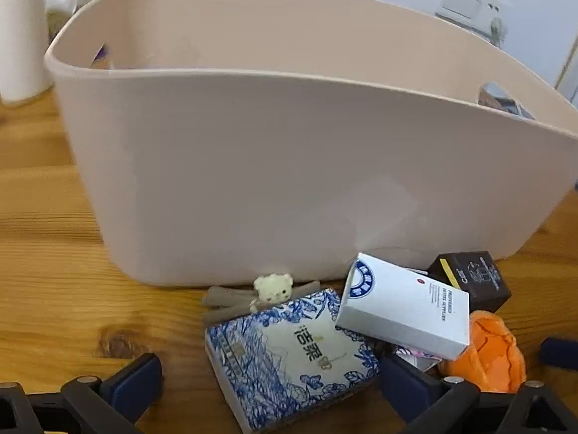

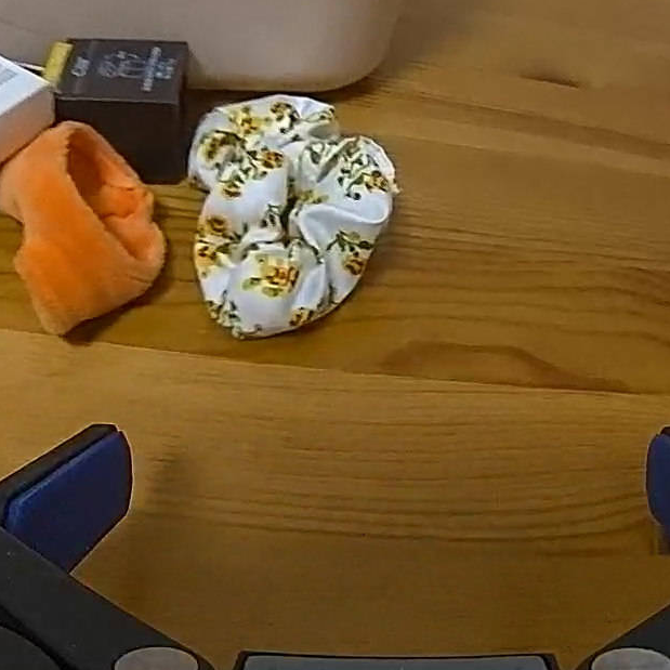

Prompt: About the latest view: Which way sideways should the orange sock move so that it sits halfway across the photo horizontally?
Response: right

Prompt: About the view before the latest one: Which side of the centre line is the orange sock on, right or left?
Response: right

